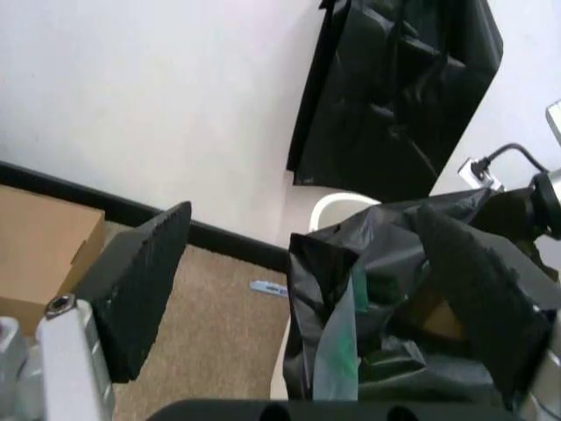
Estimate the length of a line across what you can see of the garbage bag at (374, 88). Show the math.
Physical span ≈ 29.2 cm
Edges: (309, 75), (475, 109)
Span in pixels = √((475 - 309)² + (109 - 75)²) = 169 px
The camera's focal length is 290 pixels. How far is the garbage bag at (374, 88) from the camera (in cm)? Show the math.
Depth = focal length · physical span / span in pixels = 290 · 29.2 / 169 = 50.1 cm
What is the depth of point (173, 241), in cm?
10.6
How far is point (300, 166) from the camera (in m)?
0.540
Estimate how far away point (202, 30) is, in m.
0.507
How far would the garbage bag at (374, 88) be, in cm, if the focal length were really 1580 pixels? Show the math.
Depth = focal length · physical span / span in pixels = 1580 · 29.2 / 169 = 273.0 cm
